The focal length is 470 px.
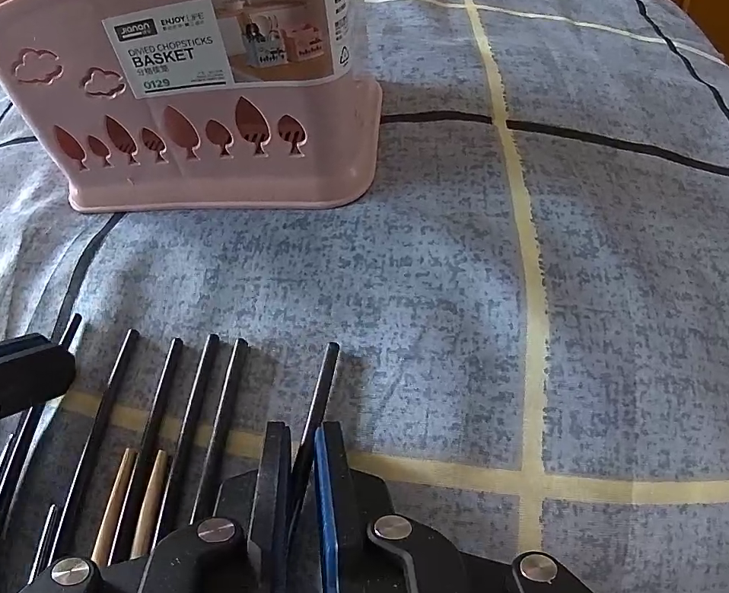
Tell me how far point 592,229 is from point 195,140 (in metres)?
0.152

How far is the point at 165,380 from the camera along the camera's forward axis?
13.7 cm

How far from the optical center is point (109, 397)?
13.4 centimetres

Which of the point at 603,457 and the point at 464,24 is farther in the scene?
the point at 464,24

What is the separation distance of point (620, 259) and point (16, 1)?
227 mm

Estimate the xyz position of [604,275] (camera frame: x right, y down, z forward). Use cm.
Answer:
(8.5, -0.8, 15.0)

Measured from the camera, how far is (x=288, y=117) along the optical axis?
151 millimetres

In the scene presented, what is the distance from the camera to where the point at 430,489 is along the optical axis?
0.117 meters

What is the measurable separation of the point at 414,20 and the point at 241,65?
18.7 centimetres

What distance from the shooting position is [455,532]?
0.110 meters

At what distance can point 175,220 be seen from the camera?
0.177m

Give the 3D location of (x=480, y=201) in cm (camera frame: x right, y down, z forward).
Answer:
(4.5, -3.6, 17.2)

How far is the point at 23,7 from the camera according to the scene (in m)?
0.102

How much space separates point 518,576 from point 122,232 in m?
0.183

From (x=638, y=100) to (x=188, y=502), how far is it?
11.05 inches

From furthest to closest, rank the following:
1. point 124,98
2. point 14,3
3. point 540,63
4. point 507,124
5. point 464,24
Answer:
point 464,24 → point 540,63 → point 507,124 → point 124,98 → point 14,3

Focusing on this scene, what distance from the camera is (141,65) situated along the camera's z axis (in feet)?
0.425

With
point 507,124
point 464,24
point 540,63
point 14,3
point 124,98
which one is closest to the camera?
point 14,3

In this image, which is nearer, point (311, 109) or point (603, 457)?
point (603, 457)

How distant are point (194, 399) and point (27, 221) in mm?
142

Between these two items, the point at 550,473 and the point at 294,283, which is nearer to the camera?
the point at 550,473

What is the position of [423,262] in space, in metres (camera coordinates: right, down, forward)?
(0.020, -0.012, 0.157)

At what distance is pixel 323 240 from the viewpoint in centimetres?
16.6
